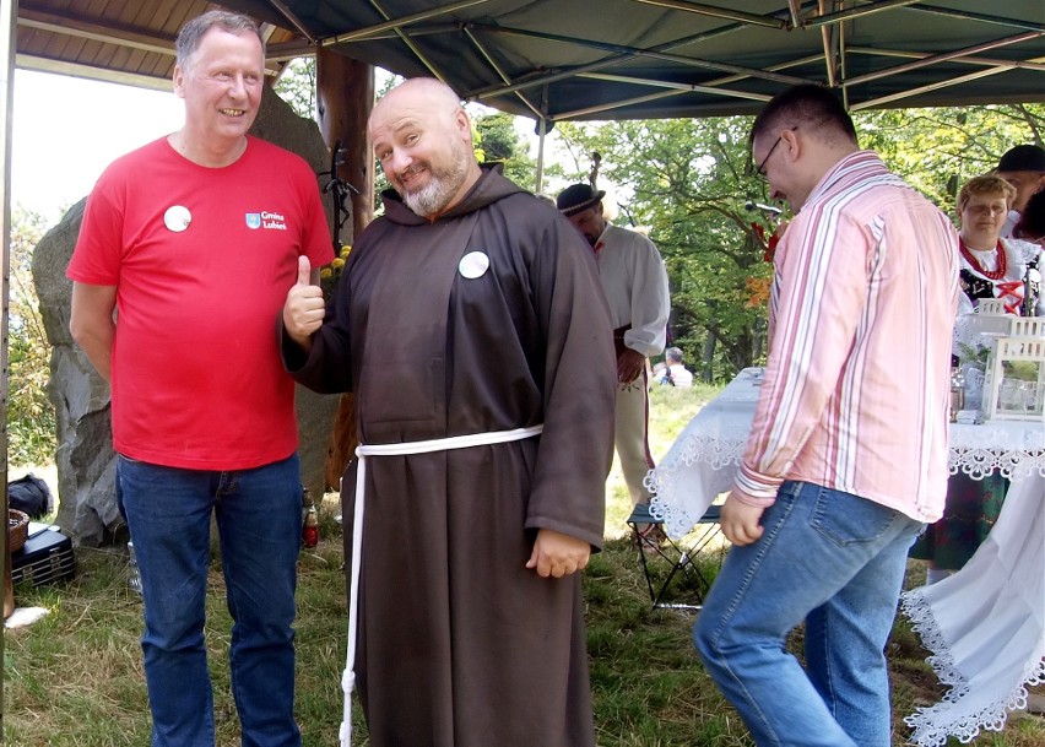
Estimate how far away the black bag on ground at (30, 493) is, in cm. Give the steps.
Opposite edges: (31, 473), (31, 518)
Actual size ~ 26.7 cm
Apparent size = 518 - 473 = 45 px
Focal length ~ 880 px
Depth = focal length * actual size / apparent size = 880 * 26.7 / 45 = 522.1 cm
